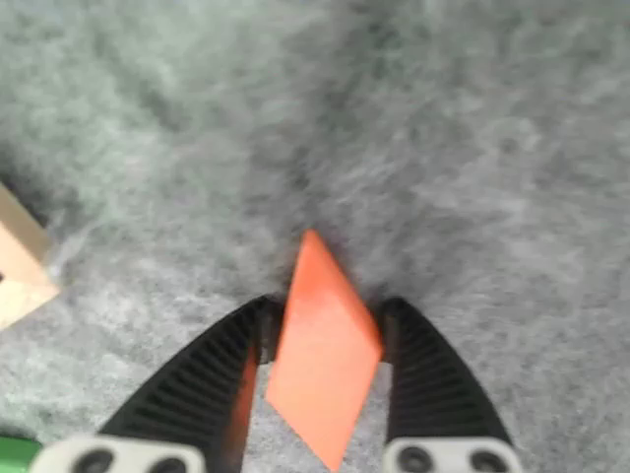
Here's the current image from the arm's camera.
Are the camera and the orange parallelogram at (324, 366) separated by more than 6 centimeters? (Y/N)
Y
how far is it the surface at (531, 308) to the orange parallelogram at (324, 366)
5.3 centimeters
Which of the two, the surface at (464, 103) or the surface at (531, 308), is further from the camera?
the surface at (531, 308)
